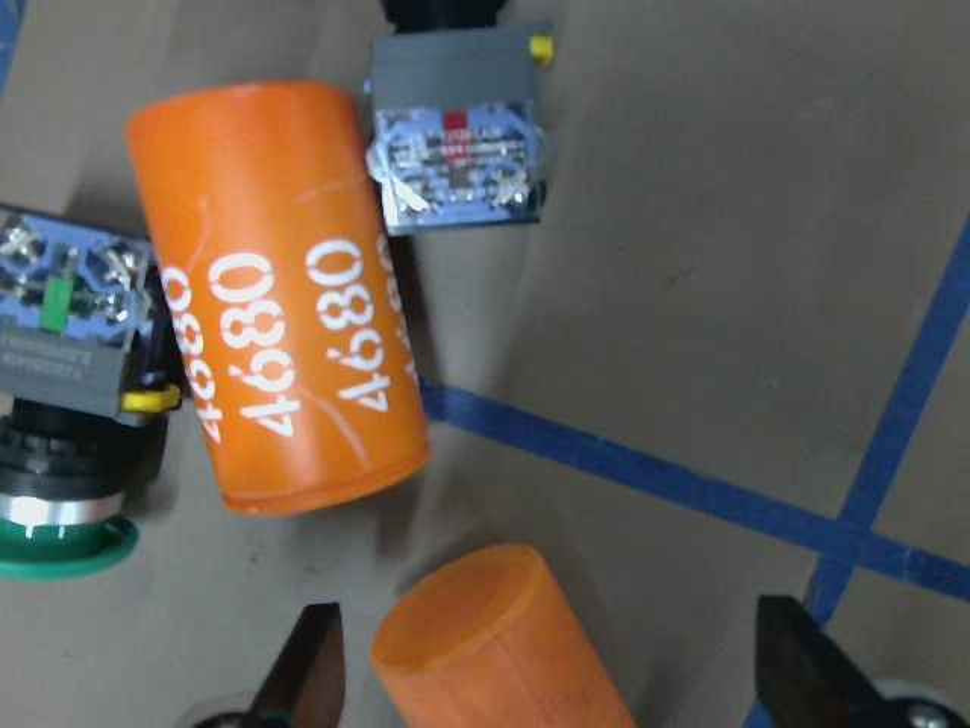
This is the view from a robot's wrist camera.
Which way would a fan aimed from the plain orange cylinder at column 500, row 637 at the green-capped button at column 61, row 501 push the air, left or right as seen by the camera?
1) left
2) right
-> 1
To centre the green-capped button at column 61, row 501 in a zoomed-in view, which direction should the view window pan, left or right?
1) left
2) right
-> 1
